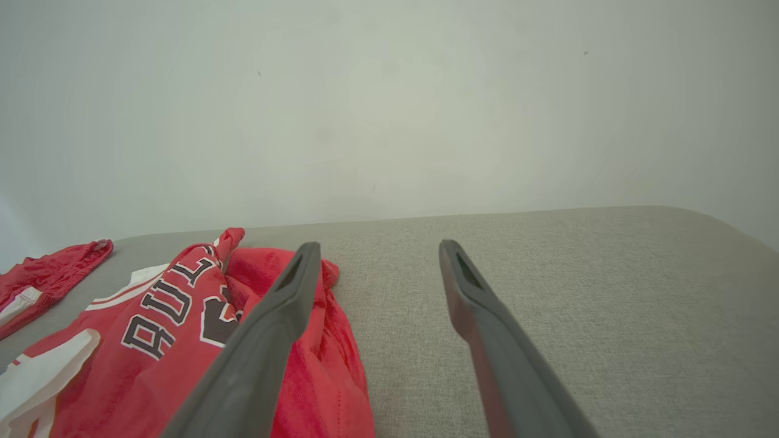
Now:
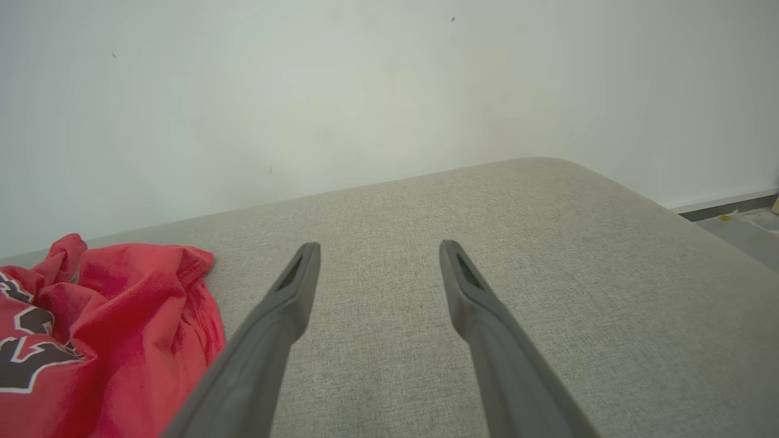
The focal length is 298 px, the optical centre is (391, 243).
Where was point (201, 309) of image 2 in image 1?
[334, 321]
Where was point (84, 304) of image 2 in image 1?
[241, 300]
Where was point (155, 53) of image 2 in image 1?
[296, 75]
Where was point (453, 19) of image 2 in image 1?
[586, 55]
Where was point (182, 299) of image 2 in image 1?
[323, 310]
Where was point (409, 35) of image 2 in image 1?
[536, 69]
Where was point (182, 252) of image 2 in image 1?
[321, 263]
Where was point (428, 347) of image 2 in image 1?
hidden
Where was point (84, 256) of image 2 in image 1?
[234, 254]
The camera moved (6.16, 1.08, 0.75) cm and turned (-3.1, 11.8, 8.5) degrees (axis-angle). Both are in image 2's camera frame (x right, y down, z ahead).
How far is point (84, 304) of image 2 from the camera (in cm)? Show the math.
Match in image 1: (241, 300)
Lens distortion: too large to triangulate
Depth by eye ≈ 20.5 cm
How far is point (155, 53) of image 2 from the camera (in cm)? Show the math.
Match in image 1: (296, 75)
Lens distortion: too large to triangulate
Depth by eye ≈ 47.0 cm
